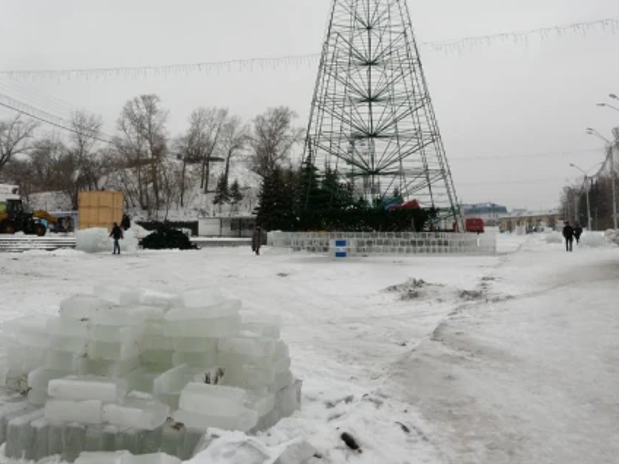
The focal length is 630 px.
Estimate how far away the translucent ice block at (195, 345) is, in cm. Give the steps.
Endpoints: (172, 345), (216, 345)
Actual size ≈ 35.8 cm
Apparent size = 216 − 172 = 44 px
Distance from the camera = focal length × actual size ÷ apparent size = 630 × 35.8 ÷ 44 = 512.6 cm
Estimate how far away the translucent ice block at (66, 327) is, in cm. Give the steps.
Endpoints: (48, 324), (89, 328)
Actual size ≈ 32.8 cm
Apparent size = √((89 − 48)² + (328 − 324)²) = 41 px
Distance from the camera = focal length × actual size ÷ apparent size = 630 × 32.8 ÷ 41 = 504.0 cm
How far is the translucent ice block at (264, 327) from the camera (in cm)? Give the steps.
Endpoints: (242, 317), (281, 330)
Actual size ≈ 36.8 cm
Apparent size = √((281 − 242)² + (330 − 317)²) = 41 px
Distance from the camera = focal length × actual size ÷ apparent size = 630 × 36.8 ÷ 41 = 565.5 cm
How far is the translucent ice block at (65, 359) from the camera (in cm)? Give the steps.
Endpoints: (44, 361), (82, 360)
Actual size ≈ 30.0 cm
Apparent size = √((82 − 44)² + (361 − 360)²) = 38 px
Distance from the camera = focal length × actual size ÷ apparent size = 630 × 30.0 ÷ 38 = 497.4 cm
